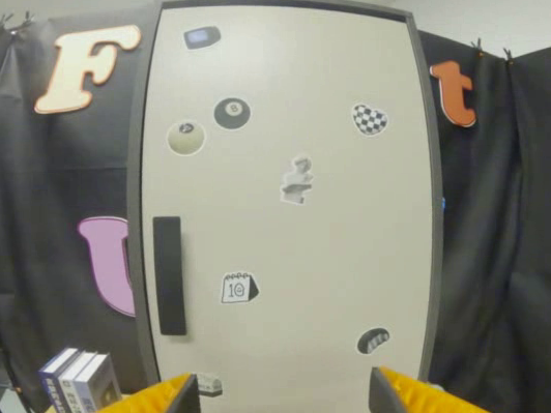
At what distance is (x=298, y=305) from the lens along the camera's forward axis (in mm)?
399

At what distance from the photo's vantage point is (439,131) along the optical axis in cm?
97.3

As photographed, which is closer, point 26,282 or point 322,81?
point 322,81

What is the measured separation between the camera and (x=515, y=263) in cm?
98.7

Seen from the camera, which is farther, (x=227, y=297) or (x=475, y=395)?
(x=475, y=395)

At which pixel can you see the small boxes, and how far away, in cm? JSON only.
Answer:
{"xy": [80, 383], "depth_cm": 49.4}

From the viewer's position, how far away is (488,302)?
0.98 meters

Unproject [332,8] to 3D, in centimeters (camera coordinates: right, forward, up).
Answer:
(8.1, 42.5, 34.6)

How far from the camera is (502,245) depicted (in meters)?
0.98

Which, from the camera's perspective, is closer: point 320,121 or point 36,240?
point 320,121

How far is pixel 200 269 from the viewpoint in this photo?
0.39 m

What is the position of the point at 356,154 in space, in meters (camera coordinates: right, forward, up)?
(0.101, 0.414, 0.076)

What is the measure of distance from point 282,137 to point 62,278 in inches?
29.46

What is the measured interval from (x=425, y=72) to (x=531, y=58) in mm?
990

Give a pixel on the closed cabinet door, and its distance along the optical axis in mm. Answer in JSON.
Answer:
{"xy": [290, 241], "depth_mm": 401}

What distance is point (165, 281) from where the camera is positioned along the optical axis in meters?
0.38

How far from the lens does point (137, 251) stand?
1.271 ft

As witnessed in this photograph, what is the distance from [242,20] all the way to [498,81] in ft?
3.69

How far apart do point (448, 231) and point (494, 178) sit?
28.1cm
